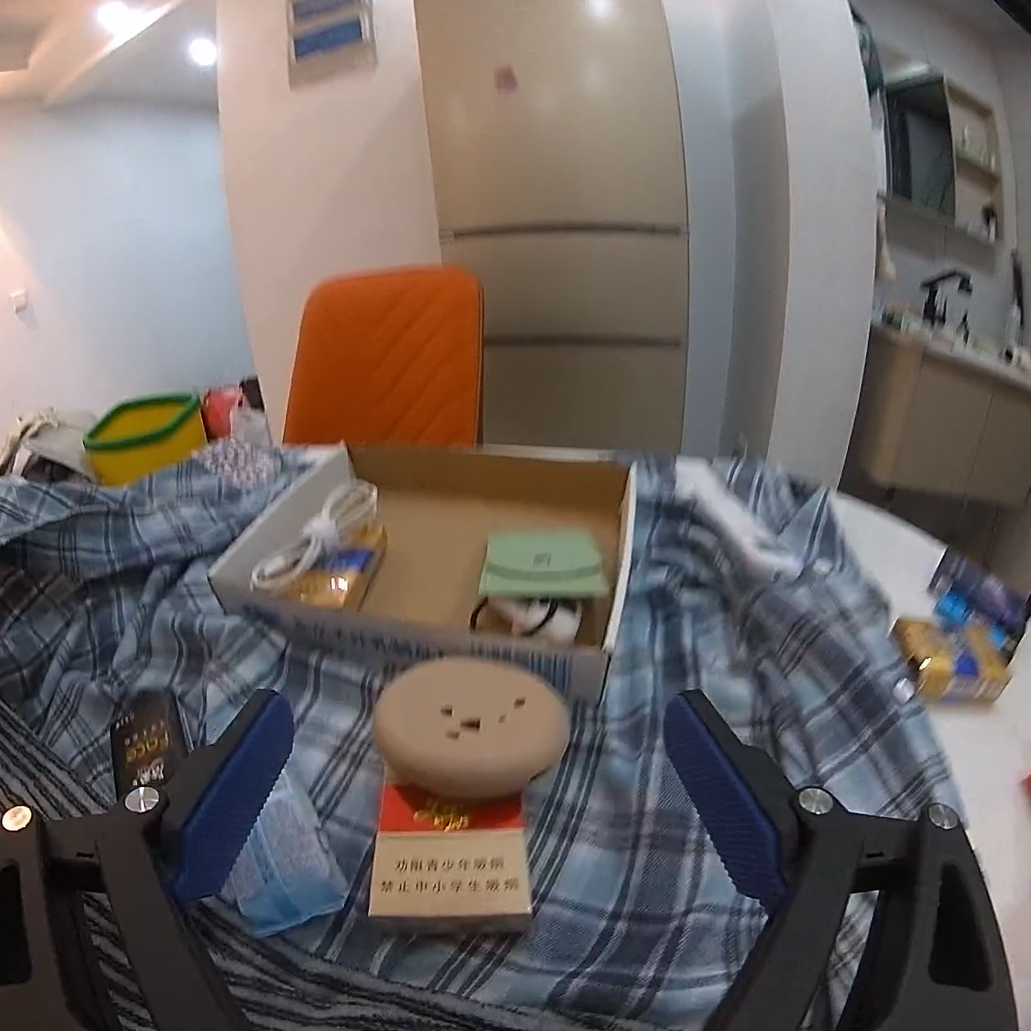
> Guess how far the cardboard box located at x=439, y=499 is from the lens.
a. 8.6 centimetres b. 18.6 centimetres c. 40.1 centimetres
c
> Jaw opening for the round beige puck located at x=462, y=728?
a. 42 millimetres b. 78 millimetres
b
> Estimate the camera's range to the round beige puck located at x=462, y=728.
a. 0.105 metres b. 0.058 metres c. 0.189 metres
c
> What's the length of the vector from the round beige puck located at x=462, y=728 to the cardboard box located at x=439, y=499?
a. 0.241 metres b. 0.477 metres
a
